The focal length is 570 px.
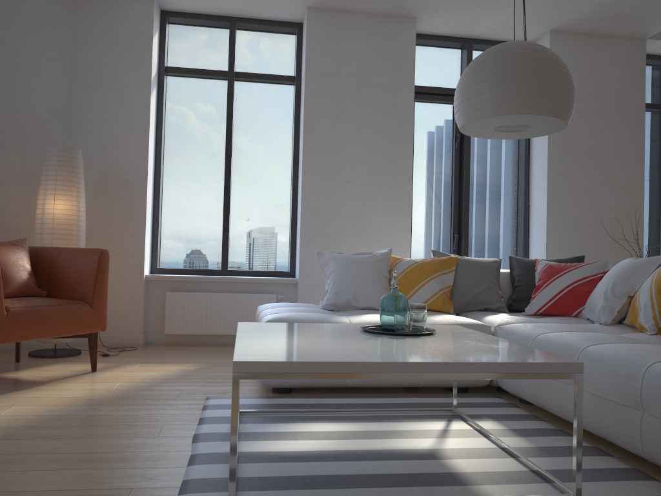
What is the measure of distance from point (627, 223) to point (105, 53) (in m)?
4.96

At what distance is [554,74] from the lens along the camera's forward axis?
2696mm

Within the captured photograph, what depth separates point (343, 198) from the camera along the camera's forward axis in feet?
16.6

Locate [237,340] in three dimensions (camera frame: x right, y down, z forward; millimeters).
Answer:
(-336, 336, 2075)

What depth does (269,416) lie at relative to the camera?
106 inches

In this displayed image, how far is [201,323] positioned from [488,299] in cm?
240

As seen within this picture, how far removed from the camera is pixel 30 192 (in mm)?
4496

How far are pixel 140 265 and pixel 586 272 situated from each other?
343 centimetres

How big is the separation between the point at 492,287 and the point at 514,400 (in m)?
0.98

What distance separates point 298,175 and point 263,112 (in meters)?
0.72

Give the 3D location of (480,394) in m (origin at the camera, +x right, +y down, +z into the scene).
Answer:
(0.87, 0.85, 3.33)

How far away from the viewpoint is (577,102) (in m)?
5.41

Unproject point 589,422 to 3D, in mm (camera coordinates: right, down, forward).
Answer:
(1079, 727, 2383)

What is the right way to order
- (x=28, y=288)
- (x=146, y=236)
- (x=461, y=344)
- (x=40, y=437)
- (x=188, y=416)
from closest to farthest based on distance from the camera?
(x=461, y=344)
(x=40, y=437)
(x=188, y=416)
(x=28, y=288)
(x=146, y=236)

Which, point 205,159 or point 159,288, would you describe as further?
point 205,159

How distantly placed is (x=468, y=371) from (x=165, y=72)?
14.7ft

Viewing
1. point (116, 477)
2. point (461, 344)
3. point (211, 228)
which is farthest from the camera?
point (211, 228)

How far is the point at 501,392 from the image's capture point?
340 cm

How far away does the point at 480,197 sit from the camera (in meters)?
5.74

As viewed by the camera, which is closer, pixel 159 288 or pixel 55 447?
pixel 55 447

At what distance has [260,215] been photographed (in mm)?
5412

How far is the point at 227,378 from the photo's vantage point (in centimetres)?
360

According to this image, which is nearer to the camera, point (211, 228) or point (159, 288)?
point (159, 288)
